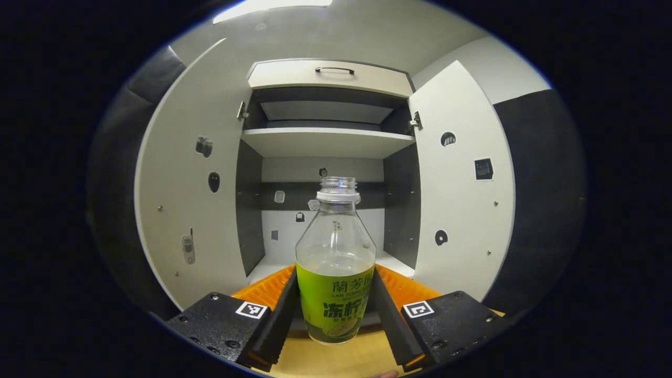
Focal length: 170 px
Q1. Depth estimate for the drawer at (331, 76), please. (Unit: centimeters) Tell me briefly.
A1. The drawer at (331, 76) lies at roughly 36.6 cm from the camera.

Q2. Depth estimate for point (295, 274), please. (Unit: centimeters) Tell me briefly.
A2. Point (295, 274) lies at roughly 11.7 cm from the camera.

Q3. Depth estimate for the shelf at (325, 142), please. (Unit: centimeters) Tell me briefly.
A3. The shelf at (325, 142) lies at roughly 45.5 cm from the camera.

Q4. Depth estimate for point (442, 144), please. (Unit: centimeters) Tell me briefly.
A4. Point (442, 144) lies at roughly 30.3 cm from the camera.

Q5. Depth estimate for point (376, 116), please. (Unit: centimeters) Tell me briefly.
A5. Point (376, 116) lies at roughly 57.8 cm from the camera.

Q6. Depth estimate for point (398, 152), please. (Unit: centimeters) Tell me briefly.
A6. Point (398, 152) lies at roughly 52.9 cm from the camera.

